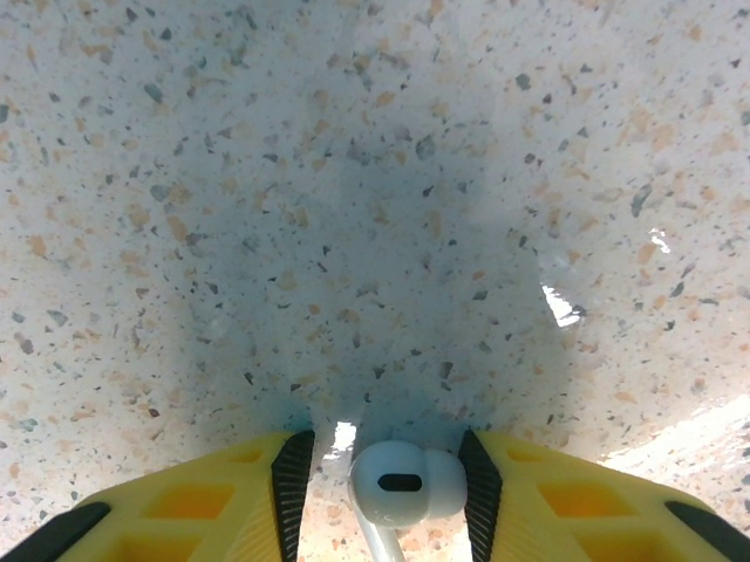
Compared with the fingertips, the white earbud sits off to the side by 3 millimetres right.
